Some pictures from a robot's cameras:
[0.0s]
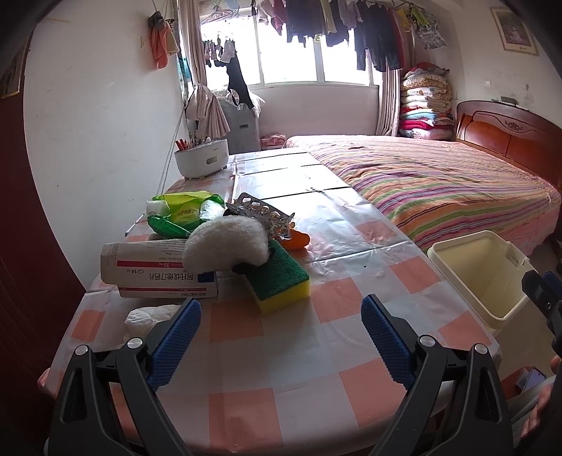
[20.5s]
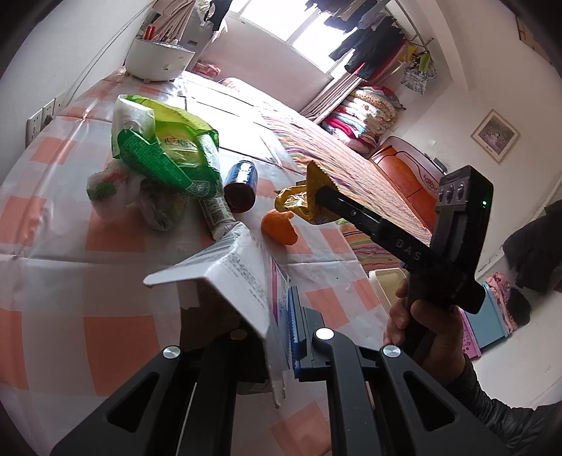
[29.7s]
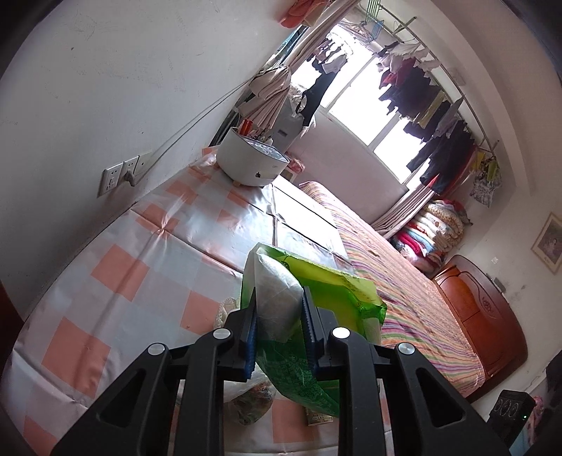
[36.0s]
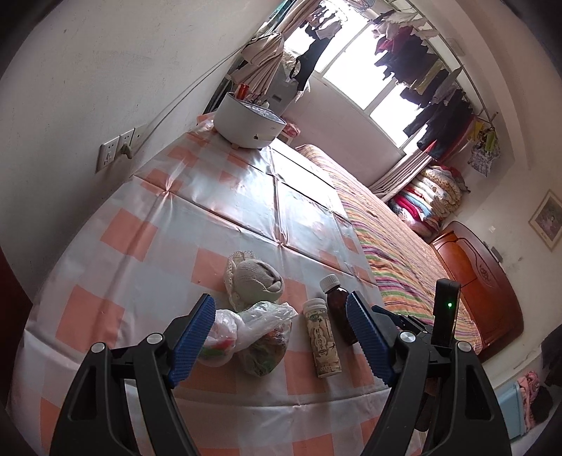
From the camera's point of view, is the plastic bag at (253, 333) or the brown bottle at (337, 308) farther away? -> brown bottle
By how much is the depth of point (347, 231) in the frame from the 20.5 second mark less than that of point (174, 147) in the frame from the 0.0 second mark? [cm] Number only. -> 72.6
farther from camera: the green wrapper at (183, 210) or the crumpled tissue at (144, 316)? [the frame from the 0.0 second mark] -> green wrapper
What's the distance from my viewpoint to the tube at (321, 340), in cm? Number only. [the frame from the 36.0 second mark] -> 23.4
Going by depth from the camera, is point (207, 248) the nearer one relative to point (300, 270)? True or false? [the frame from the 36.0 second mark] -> true
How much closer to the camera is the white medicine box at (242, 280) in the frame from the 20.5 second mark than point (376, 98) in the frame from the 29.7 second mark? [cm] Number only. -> 201.0
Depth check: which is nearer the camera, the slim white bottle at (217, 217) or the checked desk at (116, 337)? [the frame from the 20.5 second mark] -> checked desk
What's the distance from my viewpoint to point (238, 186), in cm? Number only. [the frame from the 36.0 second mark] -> 41.0
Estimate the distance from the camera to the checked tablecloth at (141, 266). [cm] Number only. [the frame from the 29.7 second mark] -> 21.0
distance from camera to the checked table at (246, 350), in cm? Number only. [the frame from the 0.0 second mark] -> 18.0
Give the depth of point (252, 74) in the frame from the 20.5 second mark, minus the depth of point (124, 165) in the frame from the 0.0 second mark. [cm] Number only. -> 138.0
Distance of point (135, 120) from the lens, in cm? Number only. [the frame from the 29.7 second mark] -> 40.5
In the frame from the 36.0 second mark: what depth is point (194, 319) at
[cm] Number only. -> 8.9
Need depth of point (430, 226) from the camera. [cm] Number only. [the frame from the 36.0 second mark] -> 228.3
